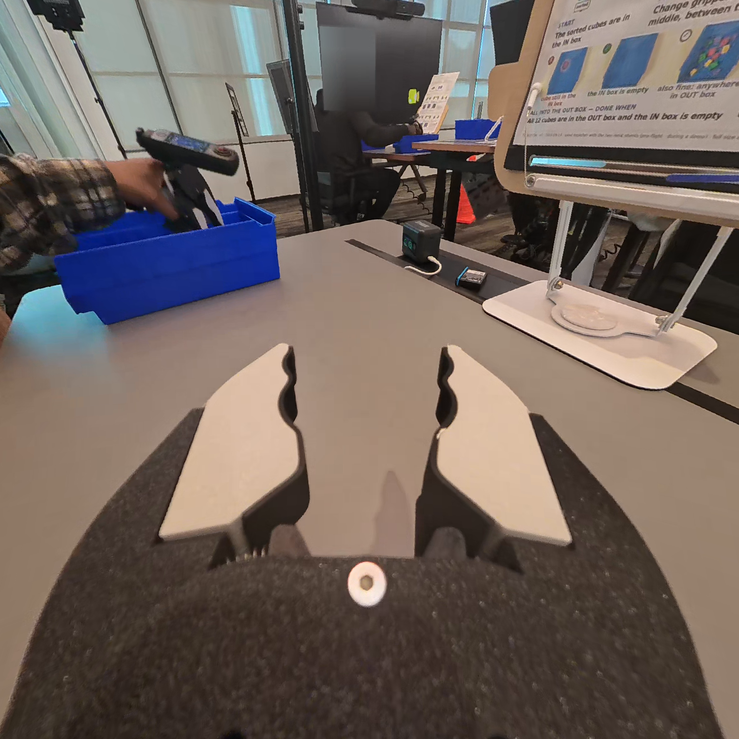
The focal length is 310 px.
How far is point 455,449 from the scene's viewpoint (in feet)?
0.256

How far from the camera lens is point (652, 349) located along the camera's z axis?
1.148 feet

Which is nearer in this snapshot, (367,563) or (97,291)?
(367,563)

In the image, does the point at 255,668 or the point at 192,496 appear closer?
the point at 255,668

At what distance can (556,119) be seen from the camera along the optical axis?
319mm

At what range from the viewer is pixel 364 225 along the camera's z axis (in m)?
0.800

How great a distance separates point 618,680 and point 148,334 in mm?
509

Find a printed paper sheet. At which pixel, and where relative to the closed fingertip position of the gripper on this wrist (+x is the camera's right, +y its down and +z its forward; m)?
(624, 80), offset (0.223, -0.244, 0.128)

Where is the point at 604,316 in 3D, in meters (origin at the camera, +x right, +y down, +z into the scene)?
(0.301, -0.068, 0.397)

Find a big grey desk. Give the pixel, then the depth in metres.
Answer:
(360, 304), 0.467 metres

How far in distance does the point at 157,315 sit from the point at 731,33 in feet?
2.098

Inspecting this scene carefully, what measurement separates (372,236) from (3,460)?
0.685 m

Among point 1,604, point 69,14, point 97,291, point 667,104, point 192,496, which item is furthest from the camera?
point 69,14

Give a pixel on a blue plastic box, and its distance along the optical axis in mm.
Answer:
(168, 268), 438 mm

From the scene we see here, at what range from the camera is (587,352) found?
34.8 centimetres

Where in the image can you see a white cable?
(439, 266)

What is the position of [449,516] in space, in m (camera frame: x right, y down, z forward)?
(0.018, 0.033, 0.071)

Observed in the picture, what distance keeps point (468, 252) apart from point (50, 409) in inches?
26.29

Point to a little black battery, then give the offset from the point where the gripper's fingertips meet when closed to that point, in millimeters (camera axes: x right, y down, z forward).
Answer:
[472,276], offset (168, -143, 363)

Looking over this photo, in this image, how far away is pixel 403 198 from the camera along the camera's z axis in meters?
4.695

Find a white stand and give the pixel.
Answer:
[599,336]

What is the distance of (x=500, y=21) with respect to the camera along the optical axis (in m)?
1.476

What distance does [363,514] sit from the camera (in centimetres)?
21.8
